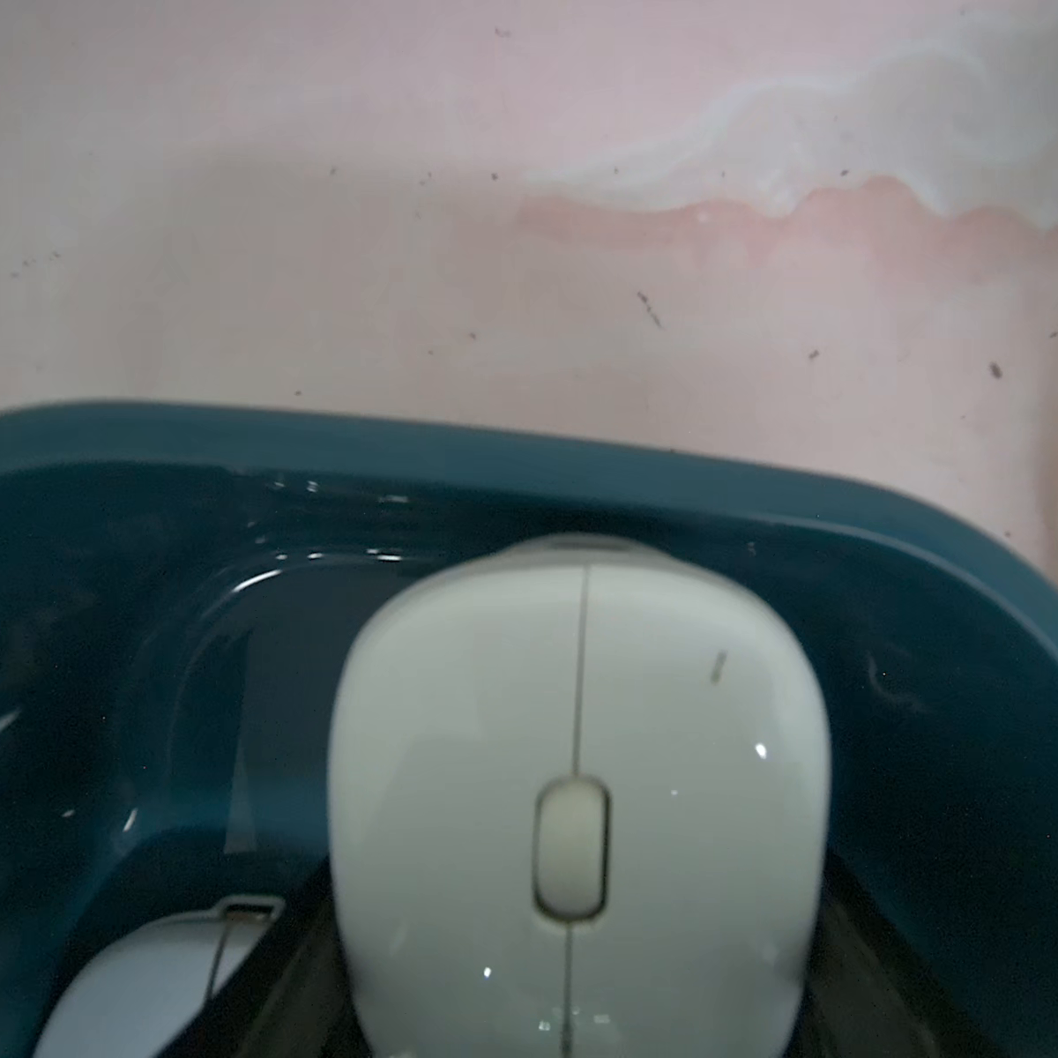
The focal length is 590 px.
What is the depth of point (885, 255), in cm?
13.4
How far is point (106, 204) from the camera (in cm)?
12.1
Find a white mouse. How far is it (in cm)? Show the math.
Pixel: (536, 817)
Opposite edges: (329, 797), (828, 797)
Size in the image = 828 - 329 = 499 px
True size ≈ 5.4 cm
Distance from the camera = focal length * true size / size in the image = 590 * 5.4 / 499 = 6.4 cm
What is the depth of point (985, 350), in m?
0.14
